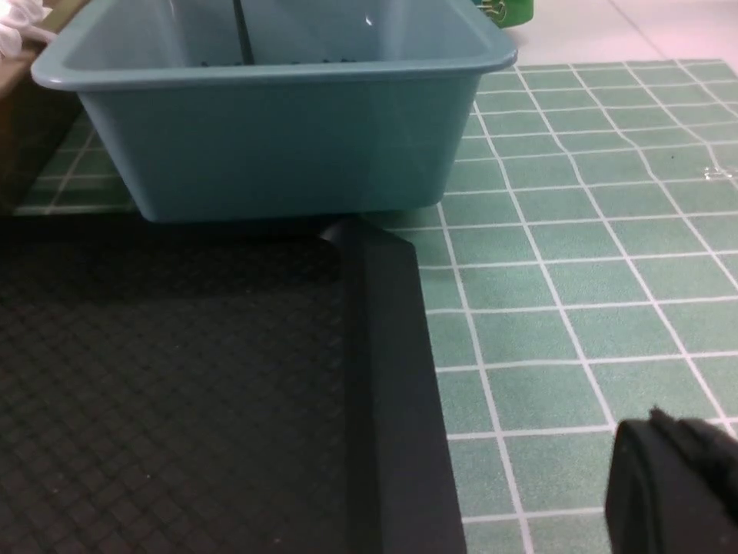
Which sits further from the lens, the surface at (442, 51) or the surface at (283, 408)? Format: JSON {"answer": "surface at (442, 51)"}
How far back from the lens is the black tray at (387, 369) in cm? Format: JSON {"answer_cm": 28.1}
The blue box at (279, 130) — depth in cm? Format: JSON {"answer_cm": 34.9}
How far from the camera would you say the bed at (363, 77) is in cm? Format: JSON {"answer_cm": null}
